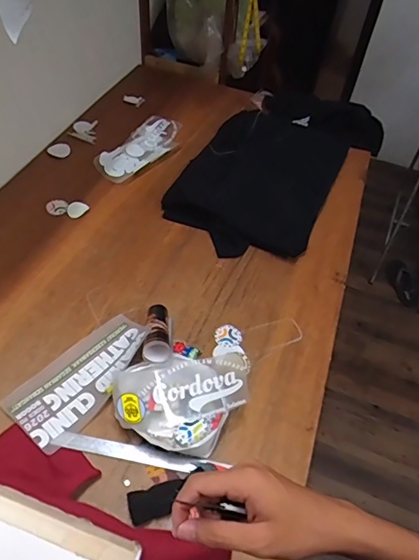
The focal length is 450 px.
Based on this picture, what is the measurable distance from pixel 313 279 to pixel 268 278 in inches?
4.28

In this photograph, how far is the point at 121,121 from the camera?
1.402m

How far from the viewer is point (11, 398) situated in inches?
31.17

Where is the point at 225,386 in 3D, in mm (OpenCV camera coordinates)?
(28, 190, 801)

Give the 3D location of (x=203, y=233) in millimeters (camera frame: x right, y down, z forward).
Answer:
(-15, -116, 1116)

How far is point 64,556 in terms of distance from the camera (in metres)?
0.513

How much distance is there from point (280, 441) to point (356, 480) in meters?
0.926

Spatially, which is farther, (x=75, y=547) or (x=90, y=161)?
(x=90, y=161)

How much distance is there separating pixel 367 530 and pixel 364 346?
5.898 ft

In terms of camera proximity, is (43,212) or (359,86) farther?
(359,86)

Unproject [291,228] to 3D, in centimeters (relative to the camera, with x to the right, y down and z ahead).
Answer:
(20.2, -12.6, 110.6)

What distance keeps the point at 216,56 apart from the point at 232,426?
1287 mm

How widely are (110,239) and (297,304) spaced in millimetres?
468

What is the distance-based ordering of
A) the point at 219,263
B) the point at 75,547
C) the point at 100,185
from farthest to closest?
the point at 100,185 > the point at 219,263 > the point at 75,547

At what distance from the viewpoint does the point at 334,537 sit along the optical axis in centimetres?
34.3

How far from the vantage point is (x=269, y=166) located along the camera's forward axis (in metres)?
1.170

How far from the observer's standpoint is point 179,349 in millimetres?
897

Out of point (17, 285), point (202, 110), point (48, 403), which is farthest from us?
point (202, 110)

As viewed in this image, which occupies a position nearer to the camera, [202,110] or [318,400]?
[318,400]

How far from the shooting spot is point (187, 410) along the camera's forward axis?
794 mm

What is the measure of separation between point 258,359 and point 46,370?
1.328ft

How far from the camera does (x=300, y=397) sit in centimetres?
86.1

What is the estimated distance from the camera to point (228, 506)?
35.4 cm
